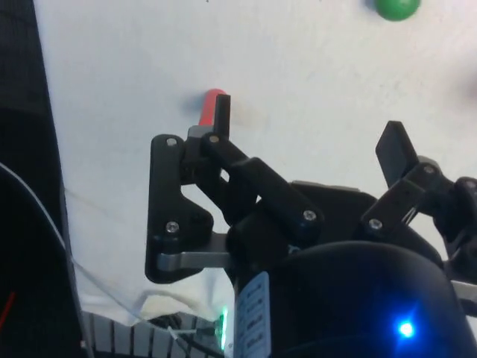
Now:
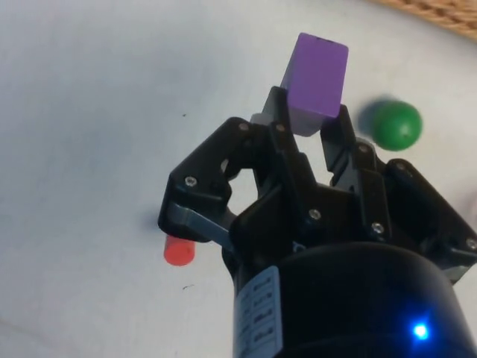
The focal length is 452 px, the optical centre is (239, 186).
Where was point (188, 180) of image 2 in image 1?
moved
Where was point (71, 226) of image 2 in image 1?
[123, 113]
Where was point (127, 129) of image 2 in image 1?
[160, 19]
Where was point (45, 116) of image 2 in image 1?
[92, 11]
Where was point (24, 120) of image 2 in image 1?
[77, 16]
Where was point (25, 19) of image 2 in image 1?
out of view
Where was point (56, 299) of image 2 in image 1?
[117, 180]
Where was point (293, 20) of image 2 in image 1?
out of view
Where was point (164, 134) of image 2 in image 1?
[191, 22]
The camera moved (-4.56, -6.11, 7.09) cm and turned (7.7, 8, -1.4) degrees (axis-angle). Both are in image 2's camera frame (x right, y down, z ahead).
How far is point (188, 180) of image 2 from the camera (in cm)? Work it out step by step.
Same point in image 1: it moved, so can't triangulate
Estimated depth ~ 15.6 cm
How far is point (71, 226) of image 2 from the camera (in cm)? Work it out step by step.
Same point in image 1: (123, 113)
Lens distortion: small
Corrected for the turn = (123, 113) rotated by (-7.7, -8, 1.4) degrees = (56, 169)
Shift in y = 169 - 226 = -57 px
Pixels from centre = 169 - 186 = -17 px
Depth = (focal length * move down - pixels from centre * move ahead) / shift = (452 * (-6.11) - (-17) * 7.09) / (-57) = (-2761.72 - (-120.53)) / (-57) = -2641.19 / (-57) = 46.3 cm
